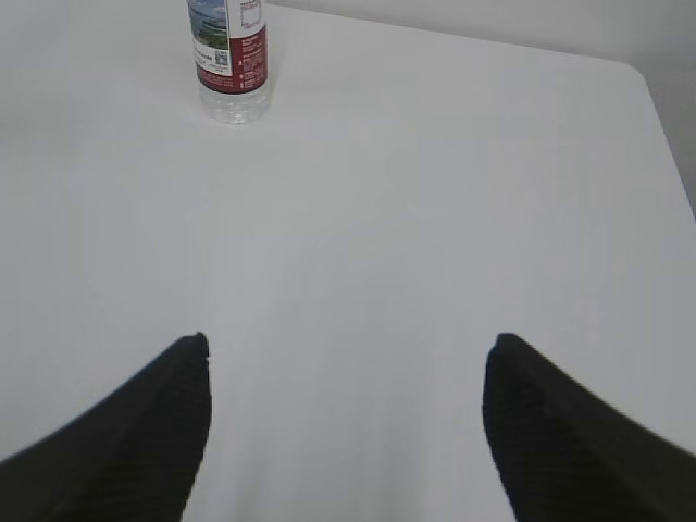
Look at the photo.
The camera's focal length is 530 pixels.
**How far back from the spot at pixel <445, 505> is the spot at pixel <349, 150> along the optical axis (m)? Round it. Leave out the unit.**
0.18

**Could you figure out which of the spot at pixel <317, 287> and the spot at pixel <181, 132> is farther away?**
spot at pixel <181, 132>

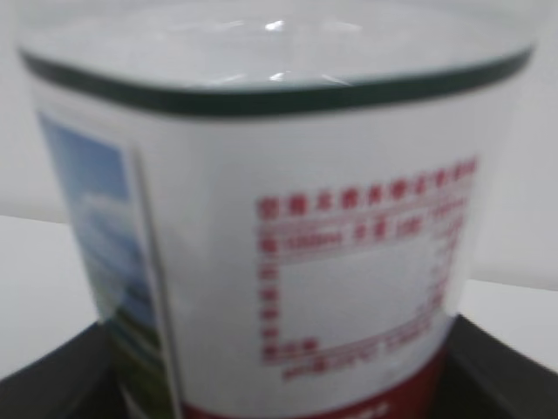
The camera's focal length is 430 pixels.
**How far back from the spot at pixel <30, 340> is the spot at pixel <522, 219> along the optical axis (m)? Round it. Leave out the unit.**
0.07

**Could you figure out which of the spot at pixel <521, 195> and the spot at pixel <19, 333> is farther away?**
spot at pixel <521, 195>

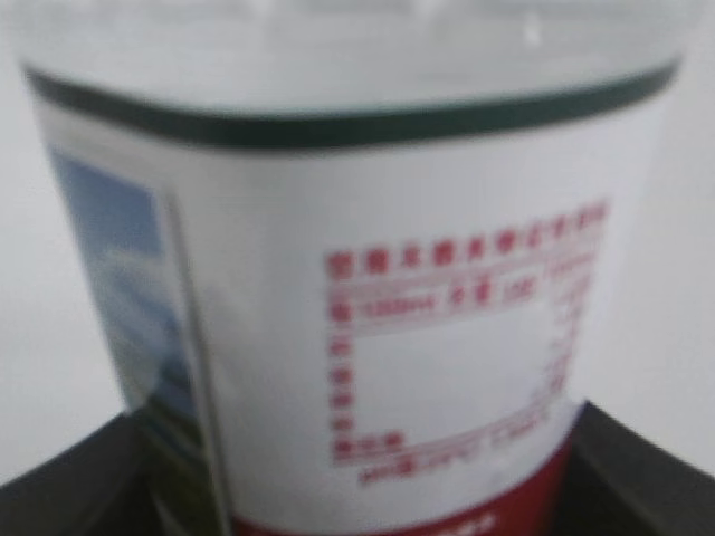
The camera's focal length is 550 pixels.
**How far back from the spot at pixel <27, 297> is the spot at pixel <76, 255> along the optical axis (m)? Round it. Leave out the unit.**
0.06

**Could you figure out which of the spot at pixel <671, 361> and the spot at pixel <69, 284> is farther away?**
spot at pixel <69, 284>

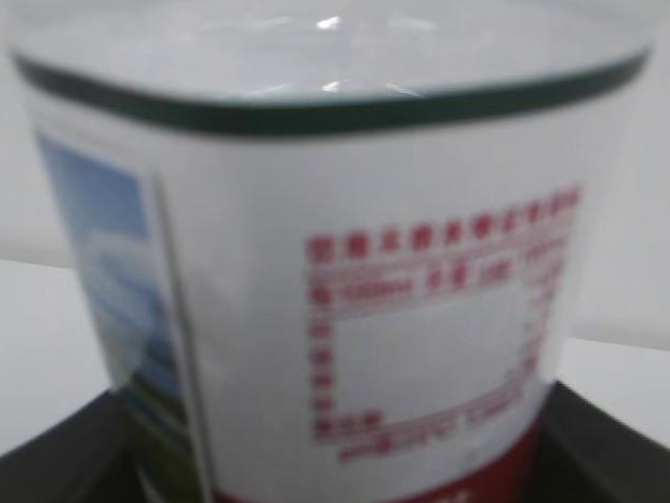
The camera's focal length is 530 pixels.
**How far back from the spot at pixel <640, 174> is the spot at pixel <56, 235> along the optical axis (m)? Round it. Leave out the unit.**
0.07

